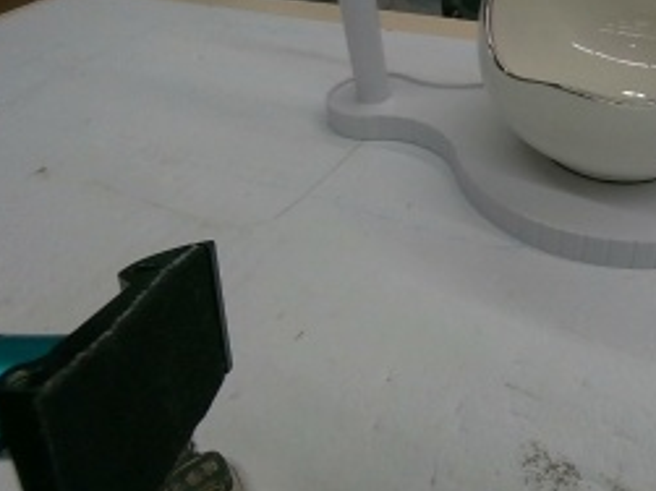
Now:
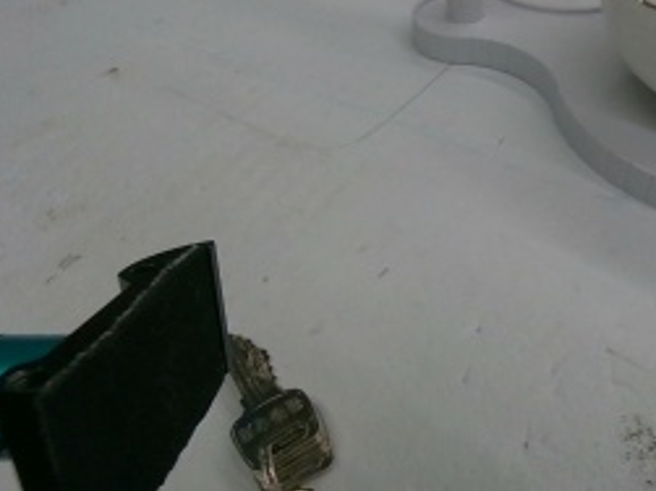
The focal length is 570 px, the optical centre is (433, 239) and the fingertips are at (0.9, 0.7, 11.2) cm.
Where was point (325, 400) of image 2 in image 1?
[241, 460]
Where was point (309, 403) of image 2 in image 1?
[225, 464]
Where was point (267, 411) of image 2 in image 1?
[184, 475]
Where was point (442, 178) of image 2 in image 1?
[355, 244]
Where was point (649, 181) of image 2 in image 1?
[539, 229]
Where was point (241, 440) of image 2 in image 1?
out of view
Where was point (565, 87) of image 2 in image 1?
[462, 153]
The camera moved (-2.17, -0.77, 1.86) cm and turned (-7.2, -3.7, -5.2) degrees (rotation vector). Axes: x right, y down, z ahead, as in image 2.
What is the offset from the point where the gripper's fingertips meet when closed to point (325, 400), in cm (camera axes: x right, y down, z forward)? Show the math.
Match in image 1: (241, 460)
Lens distortion: small
Without the rotation = (241, 460) rotated by (7.2, 3.7, 5.2) degrees = (273, 362)
Parallax in x = 273 - 325 = -52 px
Pixels from centre = 273 - 433 = -160 px
Depth = (focal length × move right - pixels from centre × move ahead) / parallax = (570 × (-2.17) - (-160) × 1.86) / (-52) = (-1236.9 - (-297.6)) / (-52) = -939.3 / (-52) = 18.1 cm
Right of the camera = (x - centre x) × depth / focal length = (325 - 433) × 18.1 / 570 = -3.4 cm
Down from the camera = (y - centre y) × depth / focal length = (400 - 239) × 18.1 / 570 = 5.1 cm
Offset = (right, down, depth) - fingertips = (-3.4, 5.1, 18.1) - (0.9, 0.7, 11.2) = (-4.3, 4.4, 6.9) cm
Between the fingers? no
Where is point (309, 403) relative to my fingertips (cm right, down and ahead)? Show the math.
Match in image 1: (225, 464)
Lens distortion: small
Without the rotation = (225, 464) rotated by (7.2, 3.7, 5.2) degrees = (258, 364)
Parallax in x = 258 - 309 = -51 px
Pixels from centre = 258 - 433 = -175 px
Depth = (focal length × move right - pixels from centre × move ahead) / parallax = (570 × (-2.17) - (-175) × 1.86) / (-51) = (-1236.9 - (-325.5)) / (-51) = -911.4 / (-51) = 17.9 cm
Right of the camera = (x - centre x) × depth / focal length = (309 - 433) × 17.9 / 570 = -3.9 cm
Down from the camera = (y - centre y) × depth / focal length = (403 - 239) × 17.9 / 570 = 5.2 cm
Offset = (right, down, depth) - fingertips = (-3.9, 5.2, 17.9) - (0.9, 0.7, 11.2) = (-4.8, 4.5, 6.7) cm
Between the fingers? no
